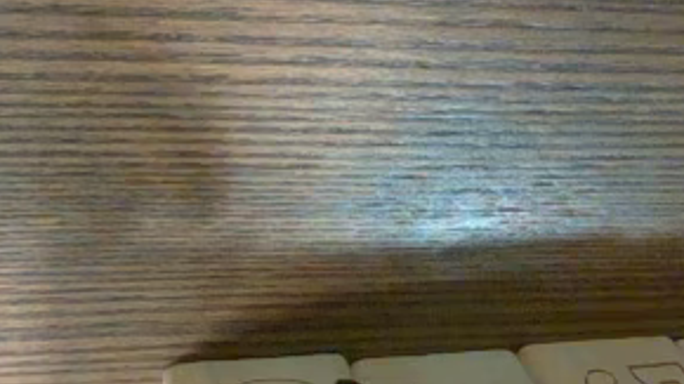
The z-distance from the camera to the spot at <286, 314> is 12.2 cm.
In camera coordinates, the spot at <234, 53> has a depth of 9.7 cm.
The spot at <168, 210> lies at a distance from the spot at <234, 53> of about 2.5 cm.
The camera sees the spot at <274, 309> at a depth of 12.0 cm.
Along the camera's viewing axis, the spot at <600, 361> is 13.5 cm out.
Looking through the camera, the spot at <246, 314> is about 12.0 cm away.
